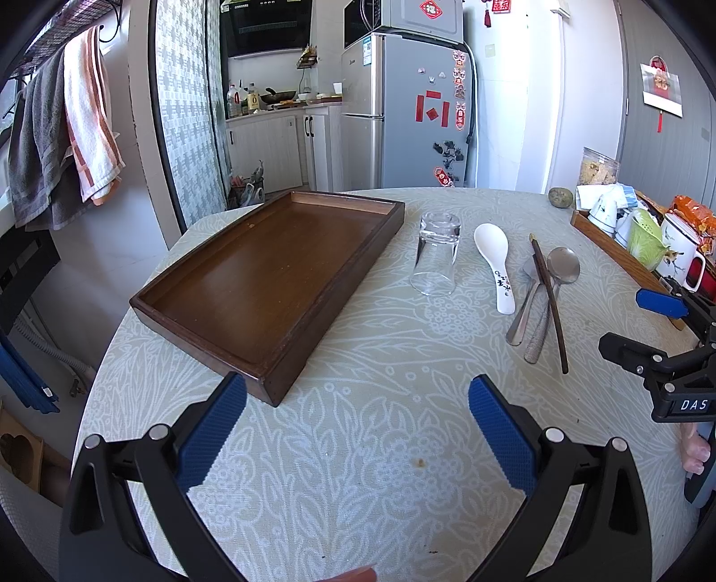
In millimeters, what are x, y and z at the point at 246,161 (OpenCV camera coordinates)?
(-829, -1021, 1790)

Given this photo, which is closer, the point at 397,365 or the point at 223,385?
the point at 223,385

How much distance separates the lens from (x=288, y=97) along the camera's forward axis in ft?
5.786

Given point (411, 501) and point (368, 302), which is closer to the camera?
point (411, 501)

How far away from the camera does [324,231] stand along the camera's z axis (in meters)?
0.310

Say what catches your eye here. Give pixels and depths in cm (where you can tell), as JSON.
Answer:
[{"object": "fridge", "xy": [402, 112], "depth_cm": 75.2}, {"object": "metal spoon", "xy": [559, 277], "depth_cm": 24.3}, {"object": "upturned glass", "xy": [436, 259]}, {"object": "brown chopstick", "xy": [550, 300], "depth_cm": 20.9}, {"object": "dark wooden tray", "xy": [268, 268], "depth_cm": 25.7}, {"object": "white ceramic spoon", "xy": [495, 264], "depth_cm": 25.3}]

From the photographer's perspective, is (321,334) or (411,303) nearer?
(321,334)

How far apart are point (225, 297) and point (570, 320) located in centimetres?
31.9

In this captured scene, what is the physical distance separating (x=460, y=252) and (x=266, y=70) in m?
2.522

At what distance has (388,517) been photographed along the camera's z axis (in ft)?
0.339

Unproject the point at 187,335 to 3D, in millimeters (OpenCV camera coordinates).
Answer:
(-115, 26, 162)

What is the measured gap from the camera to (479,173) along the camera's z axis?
93.4 centimetres

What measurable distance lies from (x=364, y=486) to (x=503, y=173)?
3.393 ft

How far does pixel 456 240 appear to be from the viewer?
20.2 centimetres

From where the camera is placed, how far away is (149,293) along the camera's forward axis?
0.208 metres

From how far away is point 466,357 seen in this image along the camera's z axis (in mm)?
180

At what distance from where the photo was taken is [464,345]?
0.189 meters

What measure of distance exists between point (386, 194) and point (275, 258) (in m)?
0.255
